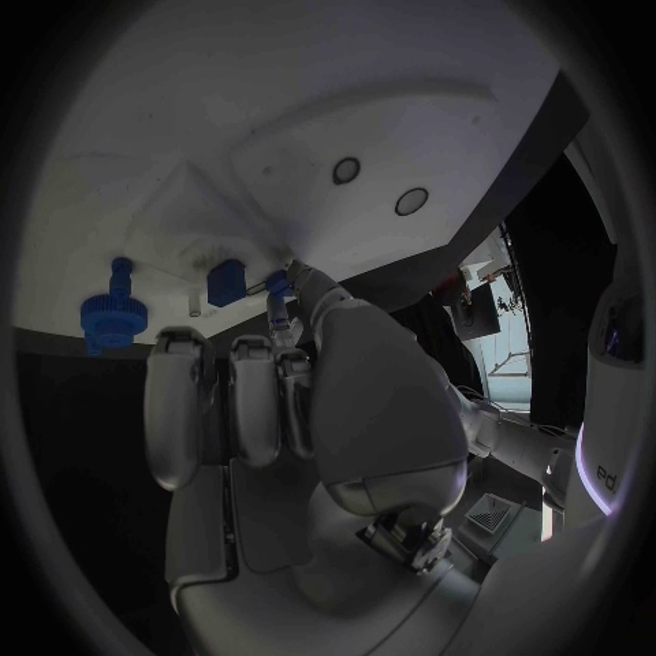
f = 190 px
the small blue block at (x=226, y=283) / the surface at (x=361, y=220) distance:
0.09 m
